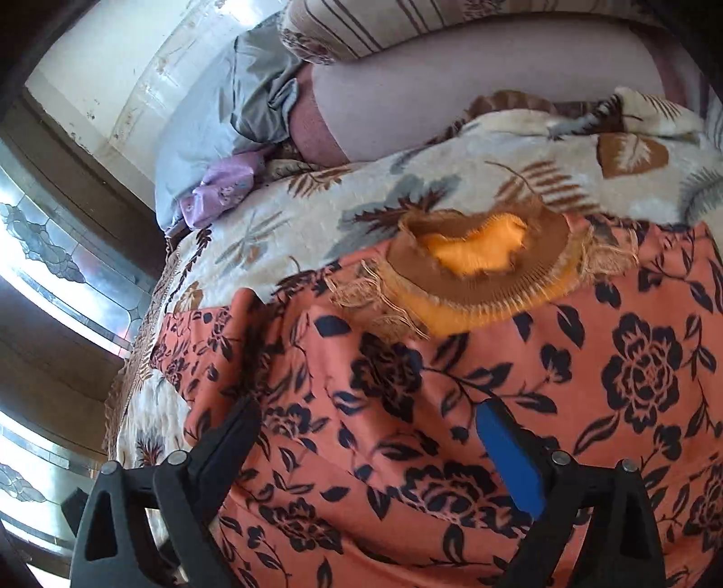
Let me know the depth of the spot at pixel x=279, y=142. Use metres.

0.45 metres

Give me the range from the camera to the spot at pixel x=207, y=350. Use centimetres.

33 centimetres

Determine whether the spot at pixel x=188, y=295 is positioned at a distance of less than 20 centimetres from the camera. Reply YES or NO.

NO

